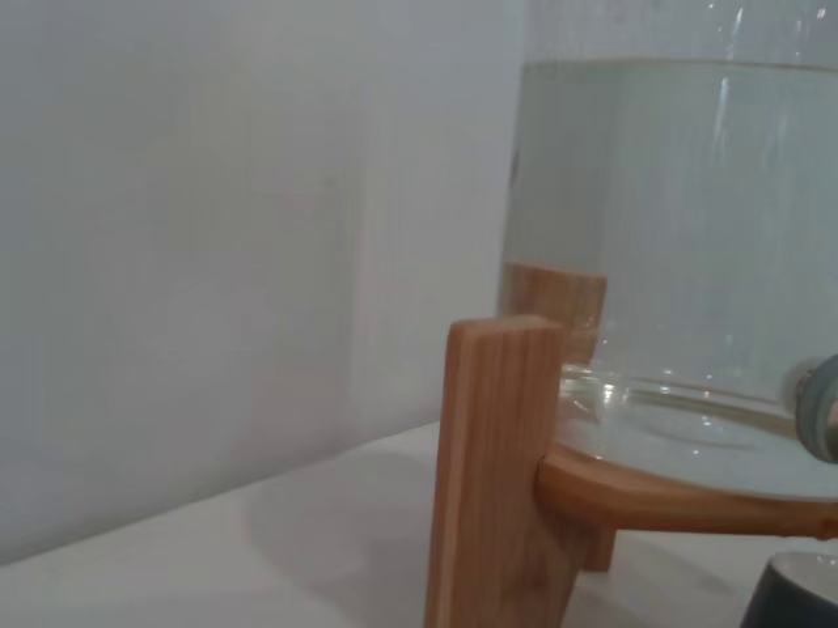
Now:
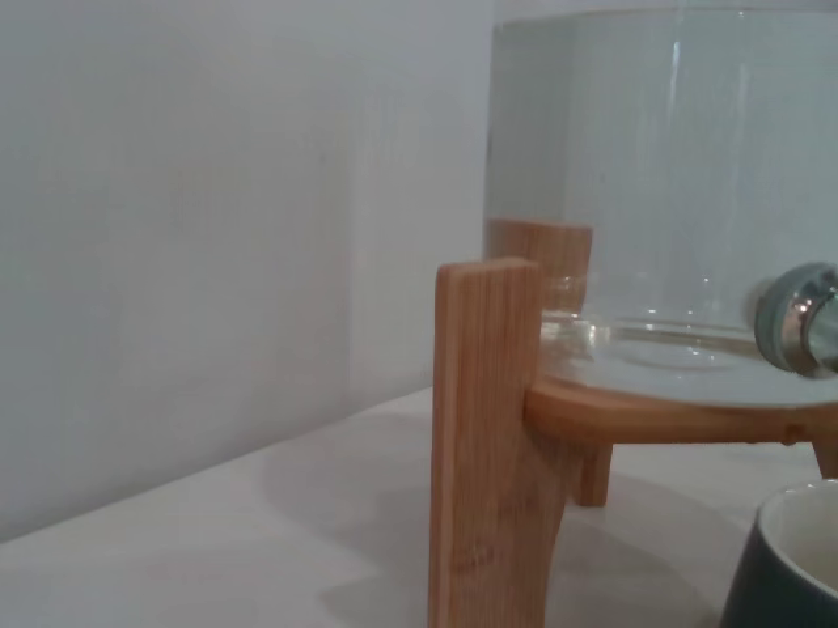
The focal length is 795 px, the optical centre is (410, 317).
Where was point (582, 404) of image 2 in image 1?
[599, 484]
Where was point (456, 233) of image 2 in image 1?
[467, 267]
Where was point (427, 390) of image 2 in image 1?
[429, 429]
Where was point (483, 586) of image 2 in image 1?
out of view
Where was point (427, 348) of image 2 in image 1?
[430, 385]
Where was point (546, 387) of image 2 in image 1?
[561, 460]
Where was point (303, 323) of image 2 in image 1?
[302, 355]
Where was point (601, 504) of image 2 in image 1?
[606, 567]
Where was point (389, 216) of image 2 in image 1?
[399, 248]
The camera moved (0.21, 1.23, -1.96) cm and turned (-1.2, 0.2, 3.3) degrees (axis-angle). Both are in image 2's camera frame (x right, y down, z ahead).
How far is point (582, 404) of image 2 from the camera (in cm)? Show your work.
Same point in image 1: (599, 484)
Lens distortion: small
Without the rotation = (599, 484) rotated by (1.2, -0.2, -3.3) degrees = (604, 456)
Disparity in y = 456 − 404 = 52 px
Pixels from centre = 456 − 317 = 139 px
Depth = (focal length × move down − pixels from centre × move ahead) / disparity = (795 × 1.23 − 139 × (-1.96)) / 52 = (977.85 − (-272.44)) / 52 = 1250.29 / 52 = 24.0 cm
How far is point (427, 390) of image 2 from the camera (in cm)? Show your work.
Same point in image 1: (429, 429)
Lens distortion: small
Without the rotation = (429, 429) rotated by (1.2, -0.2, -3.3) degrees = (432, 411)
Disparity in y = 411 − 390 = 21 px
Pixels from centre = 411 − 317 = 94 px
Depth = (focal length × move down − pixels from centre × move ahead) / disparity = (795 × 1.23 − 94 × (-1.96)) / 21 = (977.85 − (-184.24)) / 21 = 1162.09 / 21 = 55.3 cm
